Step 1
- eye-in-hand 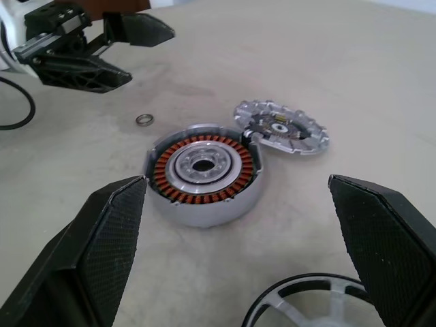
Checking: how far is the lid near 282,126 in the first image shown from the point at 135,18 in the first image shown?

17.3 cm.

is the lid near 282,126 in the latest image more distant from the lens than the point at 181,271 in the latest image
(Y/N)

Y.

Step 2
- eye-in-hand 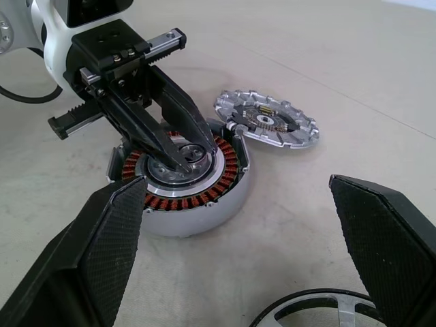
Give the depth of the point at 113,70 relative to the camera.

15.2 cm.

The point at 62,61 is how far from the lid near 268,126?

15.3 cm.

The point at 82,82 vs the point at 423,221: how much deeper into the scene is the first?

10.3 cm.

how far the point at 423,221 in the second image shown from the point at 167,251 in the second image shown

13.0 cm.

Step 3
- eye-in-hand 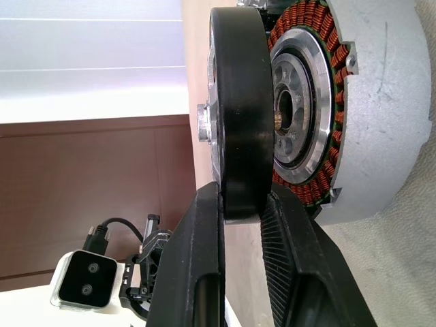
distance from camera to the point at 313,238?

6.7 cm.

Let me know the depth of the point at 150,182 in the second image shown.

16.5 cm.

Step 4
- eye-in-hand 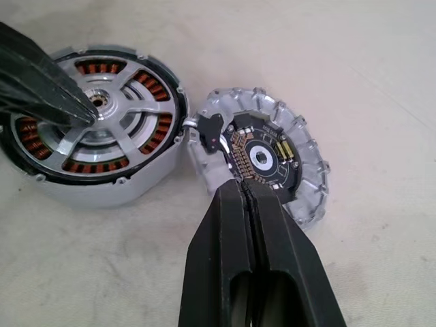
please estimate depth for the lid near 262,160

15.6 cm.

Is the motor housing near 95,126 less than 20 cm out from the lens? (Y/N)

Y.

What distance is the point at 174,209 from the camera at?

15.2 cm.

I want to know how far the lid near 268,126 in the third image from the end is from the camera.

22.2 cm.

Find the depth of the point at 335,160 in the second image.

21.6 cm.

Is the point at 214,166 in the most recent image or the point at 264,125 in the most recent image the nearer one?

The point at 214,166 in the most recent image.

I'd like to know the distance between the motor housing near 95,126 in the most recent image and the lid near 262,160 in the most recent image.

9.2 cm.

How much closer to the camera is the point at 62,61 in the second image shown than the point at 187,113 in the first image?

13.7 cm.

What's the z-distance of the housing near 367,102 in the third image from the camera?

7.6 cm.

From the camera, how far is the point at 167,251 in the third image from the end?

16.1 cm.

